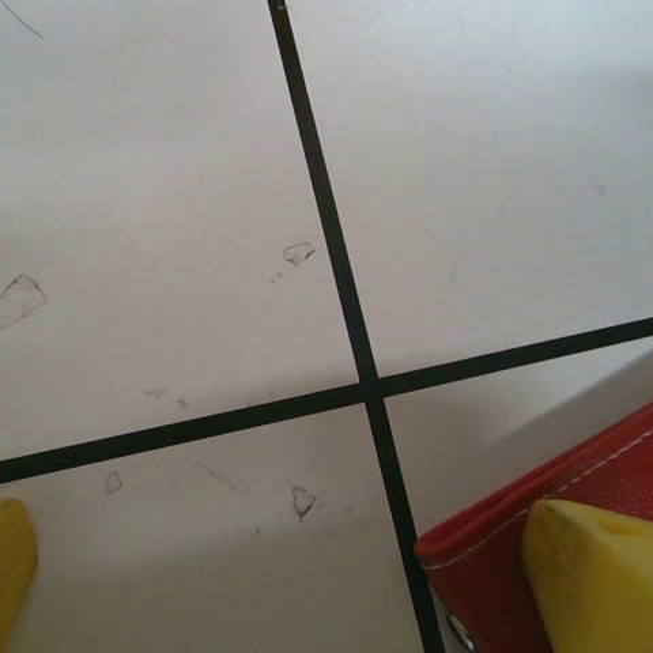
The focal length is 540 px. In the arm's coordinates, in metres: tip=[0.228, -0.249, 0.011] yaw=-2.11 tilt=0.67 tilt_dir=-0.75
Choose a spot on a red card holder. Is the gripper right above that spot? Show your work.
Red card holder: at (642, 468)
Going straight down, the gripper lands at: (271, 519)
Offset right in the image: about 0.068 m
Offset up in the image: about 0.009 m
Image right, in the arm's axes = (cos(yaw), sin(yaw)) = (cos(-2.11), sin(-2.11)) = (-0.513, -0.858)
Image up, in the arm's axes = (-sin(yaw), cos(yaw)) = (0.858, -0.513)
Move = offset right * image right + offset up * image up = 0.068 * (-0.513, -0.858) + 0.009 * (0.858, -0.513) = (-0.027, -0.063) m
New position = tip + move = (0.228, -0.249) + (-0.027, -0.063) = (0.201, -0.312) m
Length of the move = sqrt((-0.027)^2 + (-0.063)^2) = 0.069 m
Lined up (within 0.02 m)? 0.069 >= 0.02, so no
